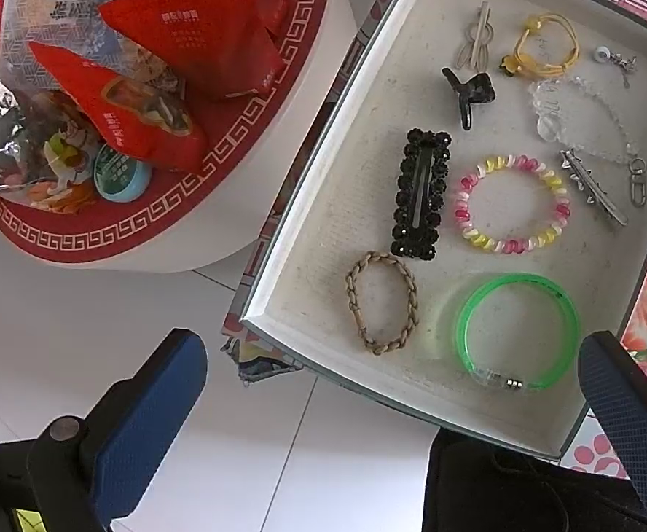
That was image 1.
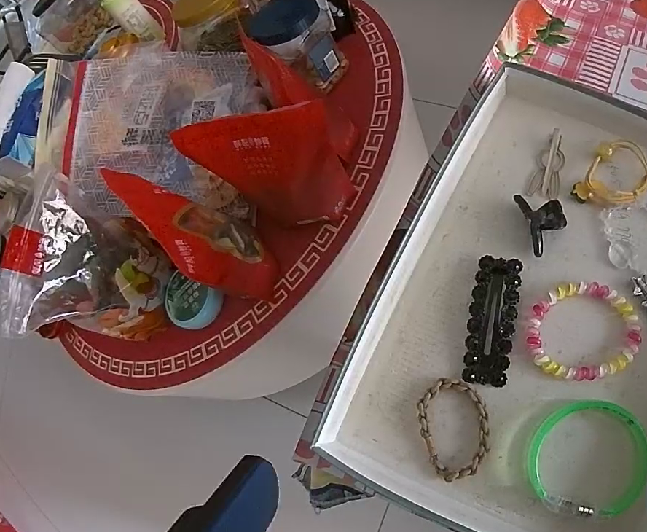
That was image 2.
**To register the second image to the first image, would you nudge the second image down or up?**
up

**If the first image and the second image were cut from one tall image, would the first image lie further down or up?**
down

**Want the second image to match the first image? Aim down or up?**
down

